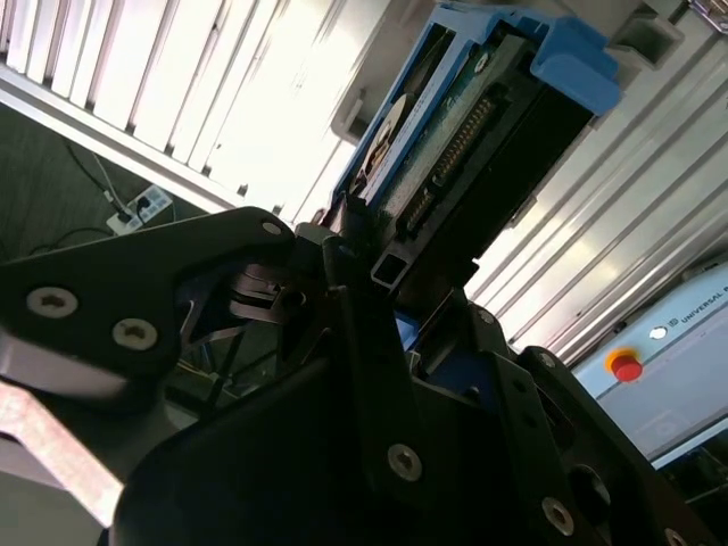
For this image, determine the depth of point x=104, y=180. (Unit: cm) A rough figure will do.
Approximately 136 cm.
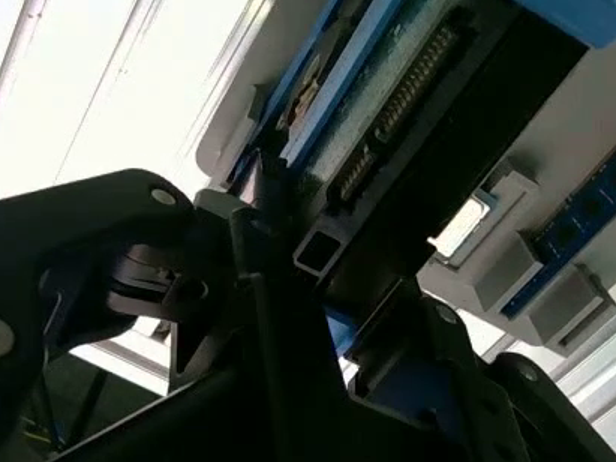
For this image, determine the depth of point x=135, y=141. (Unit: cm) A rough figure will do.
Approximately 27 cm.
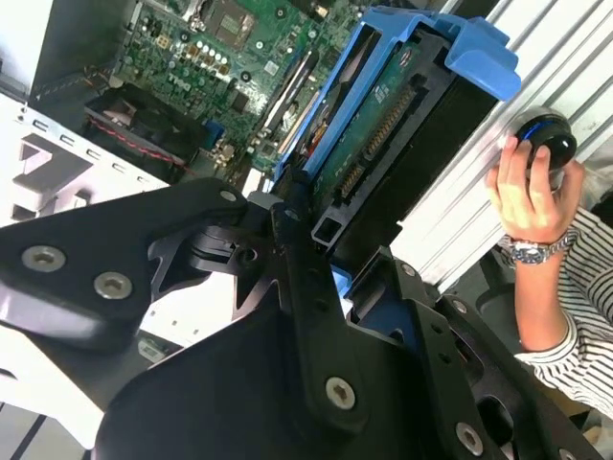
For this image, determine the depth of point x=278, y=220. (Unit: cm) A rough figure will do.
Approximately 11 cm.
